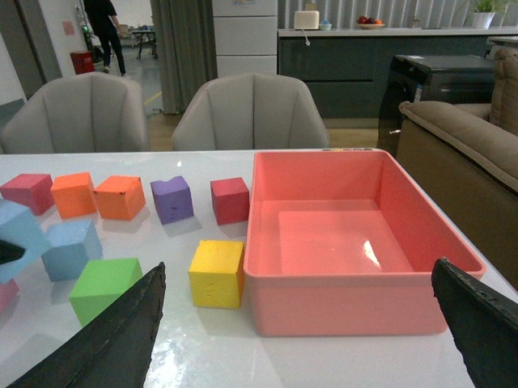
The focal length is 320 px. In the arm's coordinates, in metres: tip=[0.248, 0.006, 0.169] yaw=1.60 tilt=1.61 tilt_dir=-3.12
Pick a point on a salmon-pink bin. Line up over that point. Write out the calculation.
Salmon-pink bin: at (339, 282)
Spot straight below the gripper: below the image
Offset right in the image ≈ 0.067 m
Offset up in the image ≈ 0.165 m
Image right, in the arm's axes = (cos(yaw), sin(yaw)) = (cos(1.60), sin(1.60)) = (-0.029, 1.000)
Image up, in the arm's axes = (-sin(yaw), cos(yaw)) = (-1.000, -0.029)
Move = offset right × image right + offset up × image up = 0.067 × (-0.029, 1.000) + 0.165 × (-1.000, -0.029) = (-0.167, 0.062) m
Target = tip + move = (0.248, 0.006) + (-0.167, 0.062) = (0.081, 0.068) m
Distance to move = √((-0.167)² + 0.062²) = 0.178 m
Lined up before the move (within 0.02 m)? 0.178 ≥ 0.02, so no
